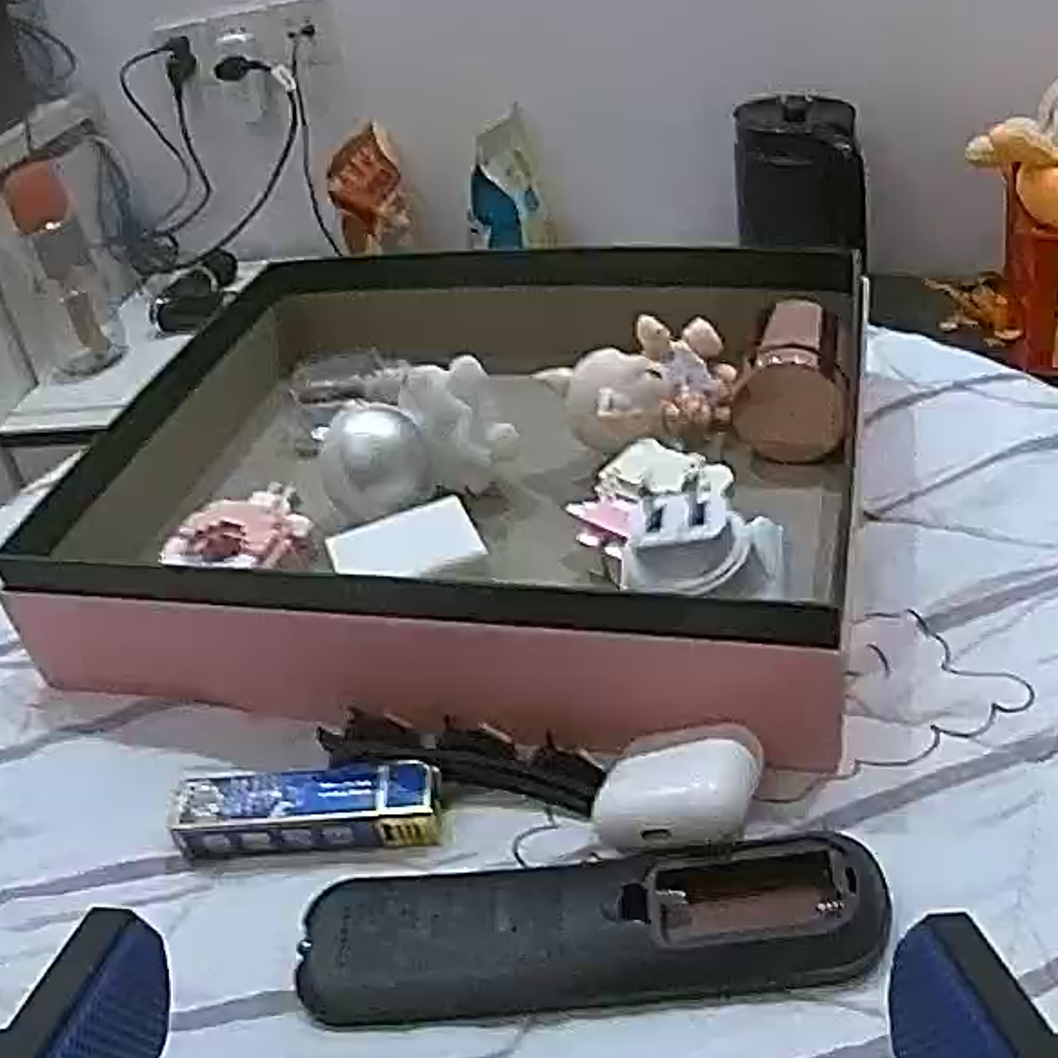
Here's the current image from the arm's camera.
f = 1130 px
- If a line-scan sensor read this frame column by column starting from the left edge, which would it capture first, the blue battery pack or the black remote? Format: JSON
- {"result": "the blue battery pack"}
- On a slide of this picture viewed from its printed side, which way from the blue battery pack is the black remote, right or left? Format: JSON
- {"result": "right"}
